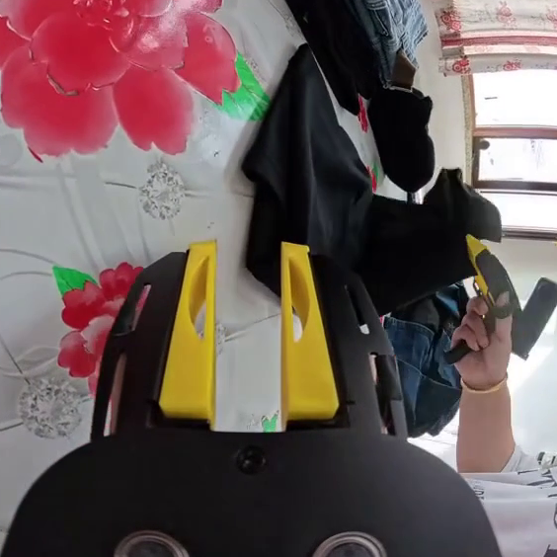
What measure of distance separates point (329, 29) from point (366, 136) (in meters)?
0.318

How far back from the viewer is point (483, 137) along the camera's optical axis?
199.3cm

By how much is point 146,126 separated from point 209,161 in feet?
0.201

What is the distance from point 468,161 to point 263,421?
2.740m

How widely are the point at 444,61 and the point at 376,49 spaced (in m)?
1.685

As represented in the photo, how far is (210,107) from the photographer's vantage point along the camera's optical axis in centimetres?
19.2

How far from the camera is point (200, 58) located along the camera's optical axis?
0.174 meters

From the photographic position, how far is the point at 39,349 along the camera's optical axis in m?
0.113

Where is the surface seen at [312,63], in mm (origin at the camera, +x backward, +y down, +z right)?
(-296, -281, 51)

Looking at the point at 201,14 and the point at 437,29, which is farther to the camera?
the point at 437,29

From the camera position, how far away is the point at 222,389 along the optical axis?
0.246 metres

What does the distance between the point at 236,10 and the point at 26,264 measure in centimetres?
29.1

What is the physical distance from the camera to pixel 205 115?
0.623ft

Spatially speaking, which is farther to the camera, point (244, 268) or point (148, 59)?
point (244, 268)

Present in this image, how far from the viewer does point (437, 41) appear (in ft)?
4.135

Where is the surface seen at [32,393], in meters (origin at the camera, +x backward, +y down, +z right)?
(-0.107, 0.068, -0.131)

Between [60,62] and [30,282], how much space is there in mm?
125

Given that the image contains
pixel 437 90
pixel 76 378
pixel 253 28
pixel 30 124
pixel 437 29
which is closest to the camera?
pixel 30 124

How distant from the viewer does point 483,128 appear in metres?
1.916

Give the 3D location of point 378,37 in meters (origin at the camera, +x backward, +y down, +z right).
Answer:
(-0.327, -0.384, 0.174)

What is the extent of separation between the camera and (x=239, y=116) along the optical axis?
0.222 metres

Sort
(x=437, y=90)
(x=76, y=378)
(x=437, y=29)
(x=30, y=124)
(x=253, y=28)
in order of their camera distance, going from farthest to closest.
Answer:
(x=437, y=90)
(x=437, y=29)
(x=253, y=28)
(x=76, y=378)
(x=30, y=124)
